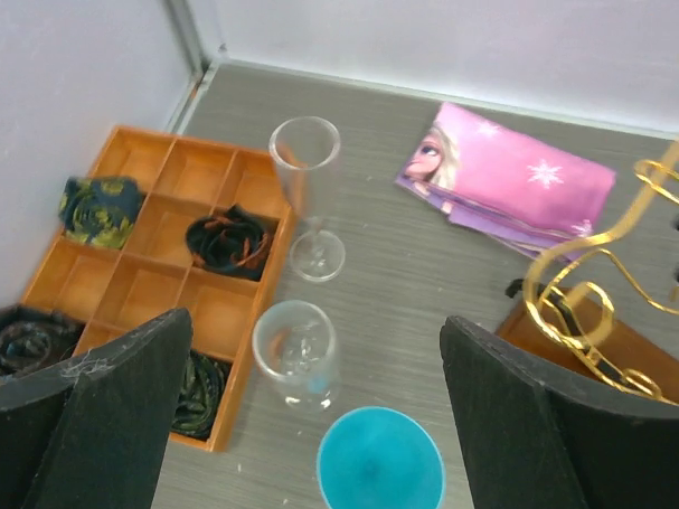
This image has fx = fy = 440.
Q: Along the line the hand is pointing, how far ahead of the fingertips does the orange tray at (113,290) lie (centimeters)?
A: 21.3 centimeters.
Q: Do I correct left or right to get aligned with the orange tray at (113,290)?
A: Left.
